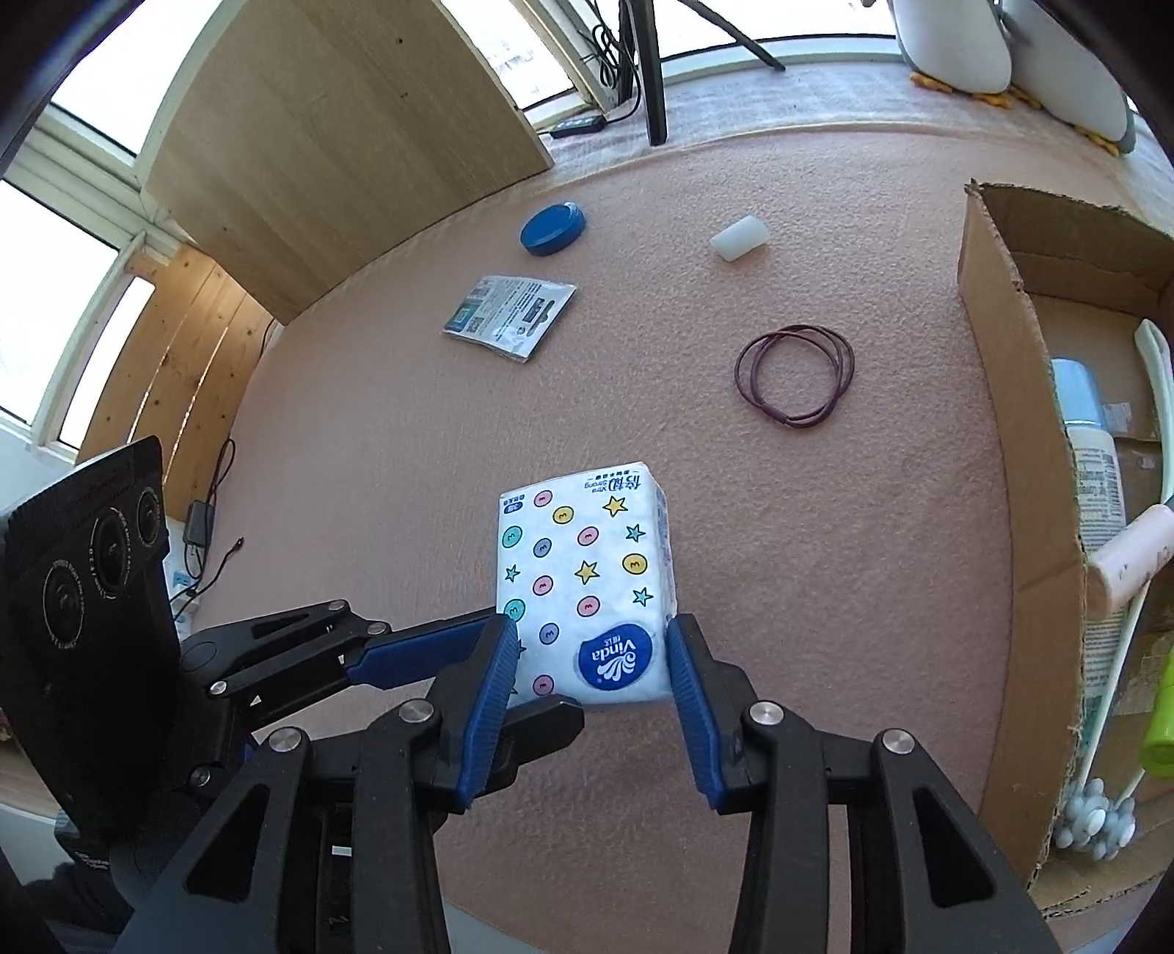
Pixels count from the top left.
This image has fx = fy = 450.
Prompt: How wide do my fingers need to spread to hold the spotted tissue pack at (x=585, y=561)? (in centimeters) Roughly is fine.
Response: 5

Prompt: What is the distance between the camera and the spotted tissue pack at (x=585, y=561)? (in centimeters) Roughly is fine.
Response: 13

